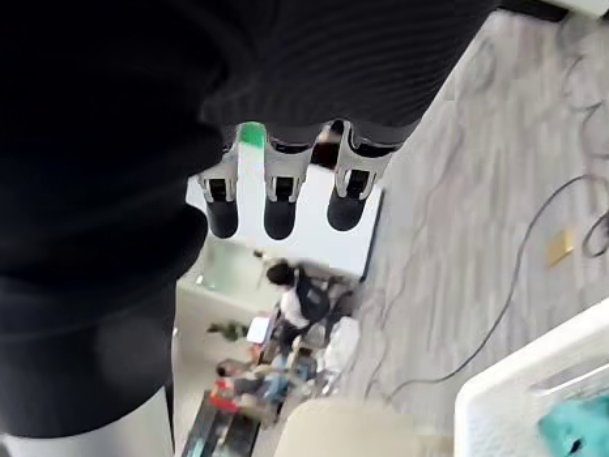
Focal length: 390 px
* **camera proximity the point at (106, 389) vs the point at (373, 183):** point at (106, 389)
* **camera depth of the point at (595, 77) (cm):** 141.5
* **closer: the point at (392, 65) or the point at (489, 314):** point at (392, 65)
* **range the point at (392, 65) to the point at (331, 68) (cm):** 1.0
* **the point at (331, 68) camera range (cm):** 7.0
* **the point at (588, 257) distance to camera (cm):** 113.9
